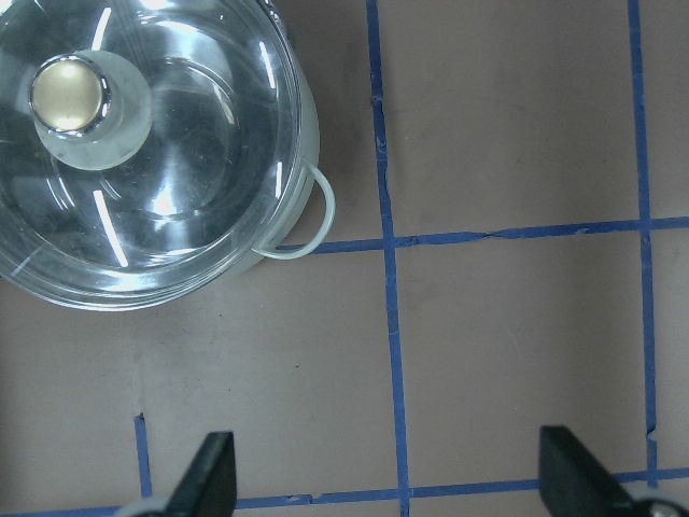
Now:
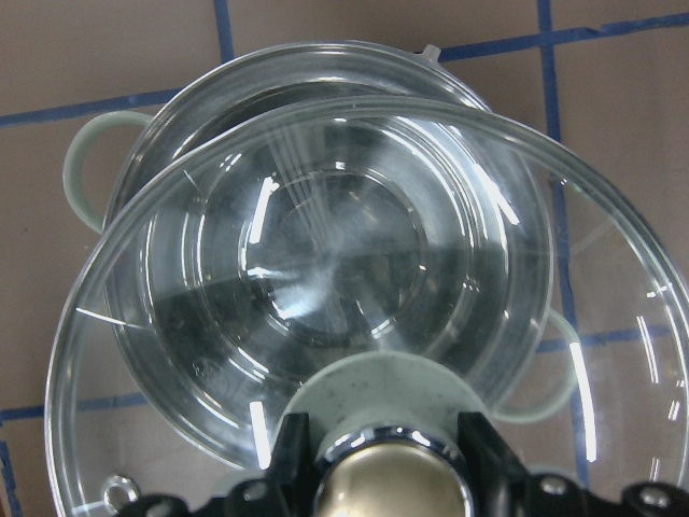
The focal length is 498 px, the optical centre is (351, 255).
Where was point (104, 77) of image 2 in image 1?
out of view
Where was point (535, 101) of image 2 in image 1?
[360, 30]
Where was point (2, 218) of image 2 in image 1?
out of view
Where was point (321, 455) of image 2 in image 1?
moved
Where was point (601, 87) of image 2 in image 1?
[416, 22]
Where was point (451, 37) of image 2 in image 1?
out of view
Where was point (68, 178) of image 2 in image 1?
out of view
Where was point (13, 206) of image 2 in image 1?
out of view
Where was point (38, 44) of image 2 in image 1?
out of view
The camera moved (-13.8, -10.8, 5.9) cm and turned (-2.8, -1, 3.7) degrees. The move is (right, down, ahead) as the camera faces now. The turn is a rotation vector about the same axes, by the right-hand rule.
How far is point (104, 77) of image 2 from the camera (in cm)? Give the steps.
Match in image 1: out of view, so can't triangulate
Depth ≈ 38.5 cm
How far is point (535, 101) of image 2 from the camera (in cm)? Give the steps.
Match in image 1: (360, 30)
Lens distortion: small
With the camera's turn undone = (360, 30) rotated by (2.8, 1, -3.7) degrees = (353, 0)
Disparity in x = 353 − 535 = -182 px
Pixels from centre = 353 − 351 = 2 px
Depth = (focal length × move right − pixels from centre × move ahead) / disparity = (498 × (-13.8) − 2 × 5.9) / (-182) = (-6872.4 − 11.8) / (-182) = -6884.2 / (-182) = 37.8 cm
